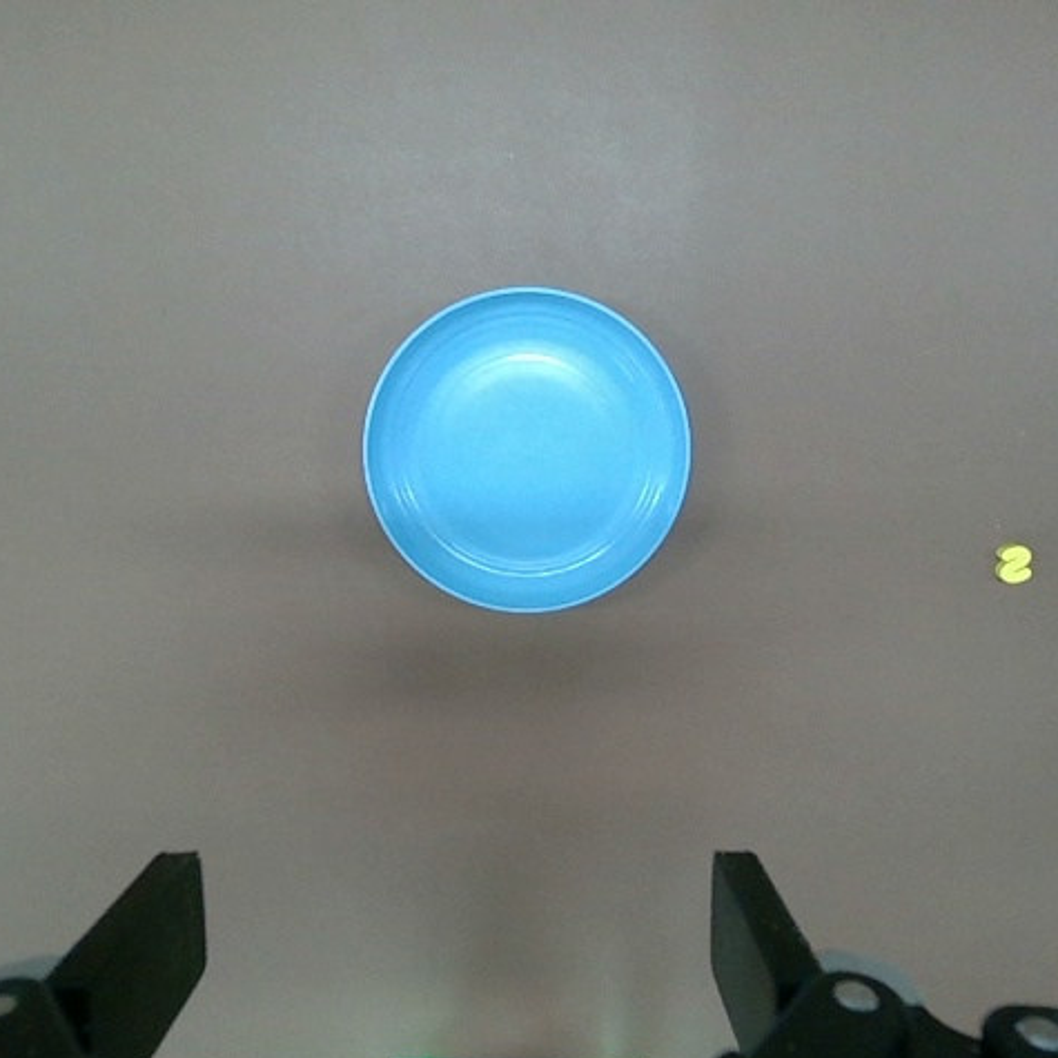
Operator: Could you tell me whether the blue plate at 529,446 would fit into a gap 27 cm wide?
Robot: yes
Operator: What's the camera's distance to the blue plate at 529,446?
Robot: 53.6 cm from the camera.
